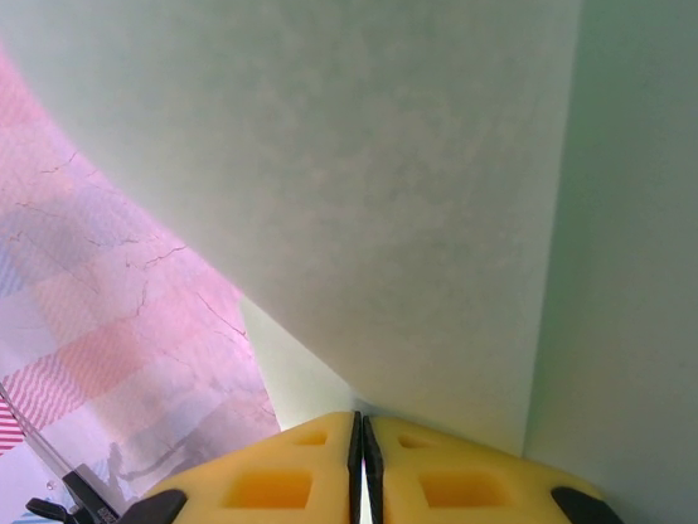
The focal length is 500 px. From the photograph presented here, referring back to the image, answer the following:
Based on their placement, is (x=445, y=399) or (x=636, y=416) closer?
(x=636, y=416)

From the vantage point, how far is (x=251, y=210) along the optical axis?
0.283 ft

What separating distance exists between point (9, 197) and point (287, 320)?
154 mm

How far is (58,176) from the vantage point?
0.475 feet

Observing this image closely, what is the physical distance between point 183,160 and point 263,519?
0.212 ft

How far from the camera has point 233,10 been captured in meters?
0.068

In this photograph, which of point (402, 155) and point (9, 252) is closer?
point (402, 155)

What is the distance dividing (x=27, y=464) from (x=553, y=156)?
2.415 ft

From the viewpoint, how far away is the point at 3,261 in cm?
24.8

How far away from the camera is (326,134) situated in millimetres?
67

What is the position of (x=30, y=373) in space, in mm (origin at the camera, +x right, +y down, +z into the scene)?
(-223, 78, 351)

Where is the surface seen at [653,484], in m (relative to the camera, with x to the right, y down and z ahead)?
(0.036, 0.027, 0.059)

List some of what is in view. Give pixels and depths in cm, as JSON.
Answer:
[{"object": "paper", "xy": [378, 173], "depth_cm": 6.4}]

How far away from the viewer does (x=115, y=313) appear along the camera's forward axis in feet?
0.542

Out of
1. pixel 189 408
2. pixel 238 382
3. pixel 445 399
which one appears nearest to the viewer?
pixel 445 399

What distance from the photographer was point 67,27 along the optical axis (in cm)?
10.3

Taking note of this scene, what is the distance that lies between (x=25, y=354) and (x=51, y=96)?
269mm

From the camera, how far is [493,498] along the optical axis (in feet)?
0.215
